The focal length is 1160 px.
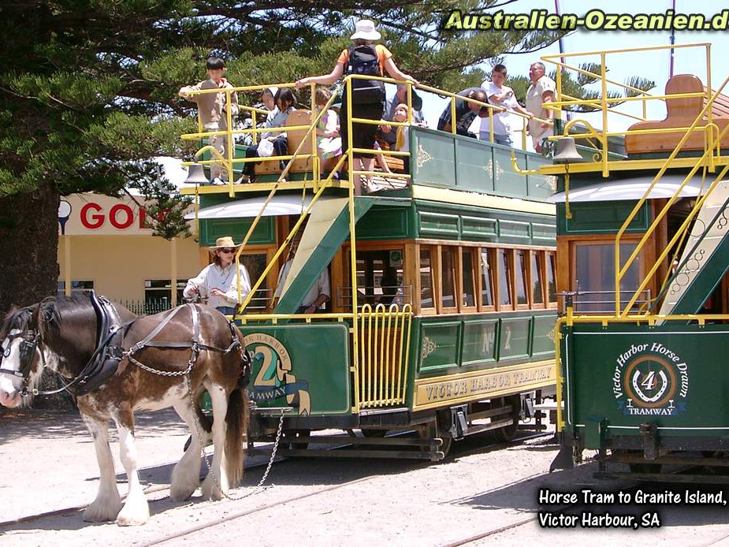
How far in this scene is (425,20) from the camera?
785 inches

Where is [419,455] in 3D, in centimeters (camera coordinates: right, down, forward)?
(60, 199, 1262)

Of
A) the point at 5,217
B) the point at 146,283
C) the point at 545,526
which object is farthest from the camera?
the point at 146,283

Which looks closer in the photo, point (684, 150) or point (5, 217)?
point (684, 150)

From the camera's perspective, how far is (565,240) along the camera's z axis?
11.5m

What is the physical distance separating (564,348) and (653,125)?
274cm

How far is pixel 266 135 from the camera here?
1358cm

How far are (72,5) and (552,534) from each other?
1167 centimetres

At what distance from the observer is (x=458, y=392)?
13.3m

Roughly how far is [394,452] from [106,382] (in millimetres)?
3933

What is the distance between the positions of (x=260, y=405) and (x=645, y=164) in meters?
4.55

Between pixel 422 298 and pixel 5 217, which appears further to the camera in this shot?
pixel 5 217

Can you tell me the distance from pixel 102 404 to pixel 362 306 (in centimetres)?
315

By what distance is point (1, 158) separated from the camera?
17.0m

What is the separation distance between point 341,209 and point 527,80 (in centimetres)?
1066

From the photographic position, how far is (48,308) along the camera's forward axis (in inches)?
384

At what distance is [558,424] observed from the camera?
10383mm

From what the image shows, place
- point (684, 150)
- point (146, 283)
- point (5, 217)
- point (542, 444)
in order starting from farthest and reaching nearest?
point (146, 283) > point (5, 217) > point (542, 444) > point (684, 150)

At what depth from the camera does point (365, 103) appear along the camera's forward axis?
39.7 ft

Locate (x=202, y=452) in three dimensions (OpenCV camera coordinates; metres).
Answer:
(-1.54, 1.70, 10.99)

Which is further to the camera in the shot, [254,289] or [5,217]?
[5,217]

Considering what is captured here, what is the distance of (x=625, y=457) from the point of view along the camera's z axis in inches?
400

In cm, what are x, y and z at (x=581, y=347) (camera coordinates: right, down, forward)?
(189, 65, 1007)
